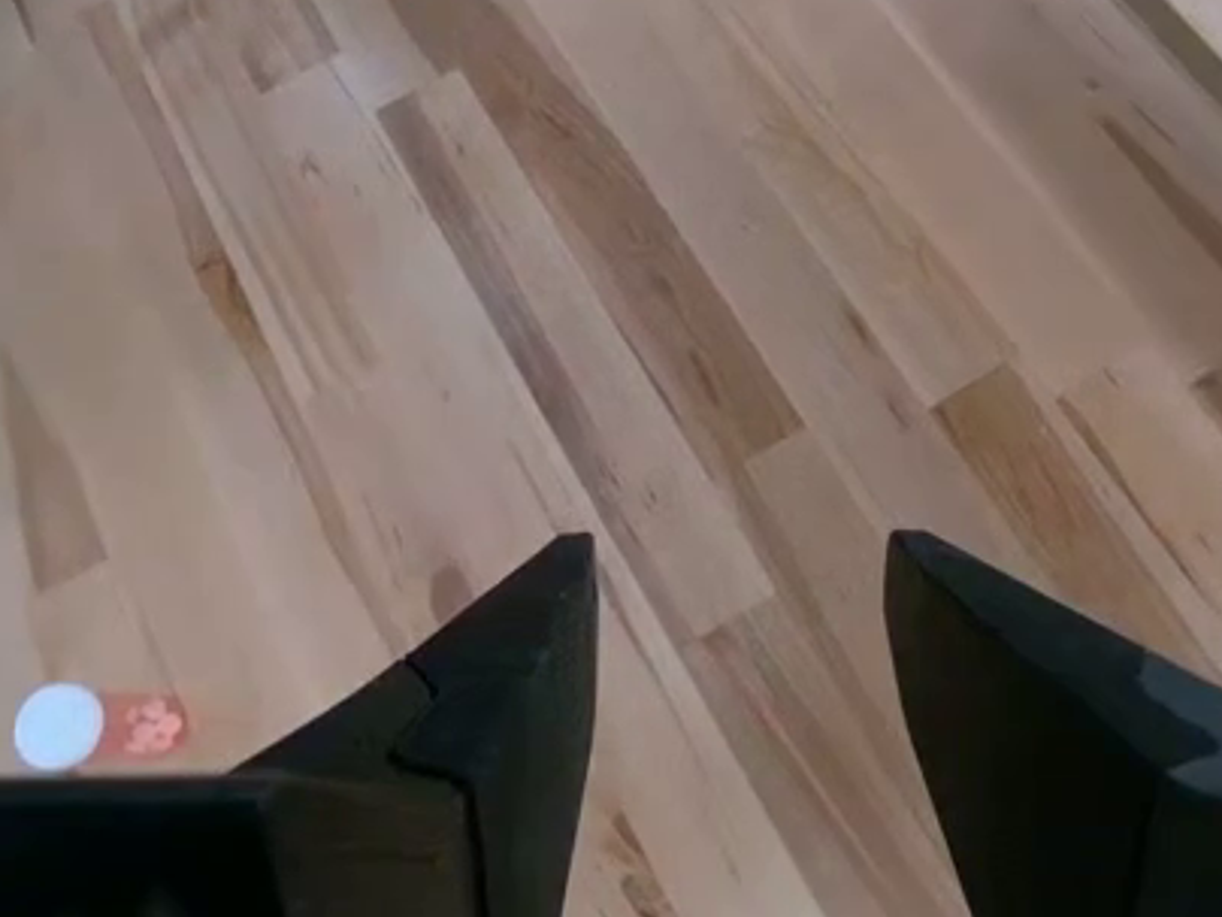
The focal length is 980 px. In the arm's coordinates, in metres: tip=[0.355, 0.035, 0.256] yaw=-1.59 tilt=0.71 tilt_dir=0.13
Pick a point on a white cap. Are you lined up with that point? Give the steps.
White cap: pixel (62, 715)
Where the gripper would land if lowered straight down: (782, 694)
Error right in the picture ≈ -0.231 m
Error up in the picture ≈ -0.010 m
Picture right, in the arm's axes = (cos(yaw), sin(yaw)) = (cos(-1.59), sin(-1.59)) = (-0.019, -1.000)
Picture up, in the arm's axes = (-sin(yaw), cos(yaw)) = (1.000, -0.019)
Move = error right × picture right + error up × picture up = -0.231 × (-0.019, -1.000) + (-0.010) × (1.000, -0.019) = (-0.006, 0.231) m
New position = tip + move = (0.355, 0.035) + (-0.006, 0.231) = (0.349, 0.266) m
Length of the move = √((-0.006)² + 0.231²) = 0.231 m
Lined up (within 0.02 m)? 0.231 ≥ 0.02, so no
